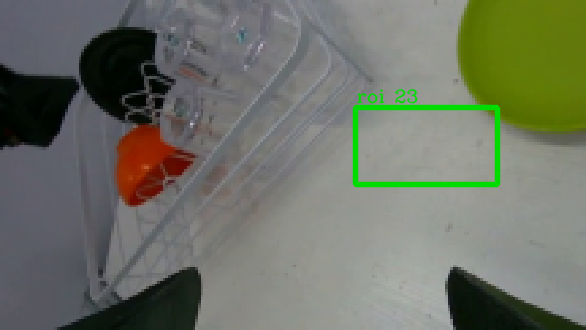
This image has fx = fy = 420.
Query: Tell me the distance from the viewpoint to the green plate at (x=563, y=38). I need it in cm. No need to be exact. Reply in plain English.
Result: 27 centimetres from the camera.
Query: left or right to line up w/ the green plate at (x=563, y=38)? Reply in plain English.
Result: Right, judging by the image.
